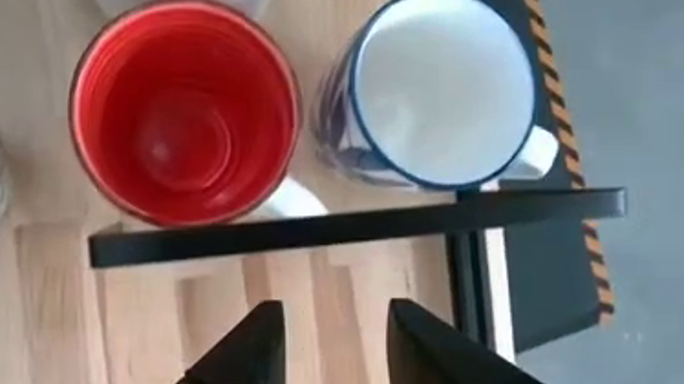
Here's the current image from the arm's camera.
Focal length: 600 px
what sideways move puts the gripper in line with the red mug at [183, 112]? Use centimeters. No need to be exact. 6 left
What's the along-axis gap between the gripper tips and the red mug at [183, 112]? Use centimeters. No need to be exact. 22
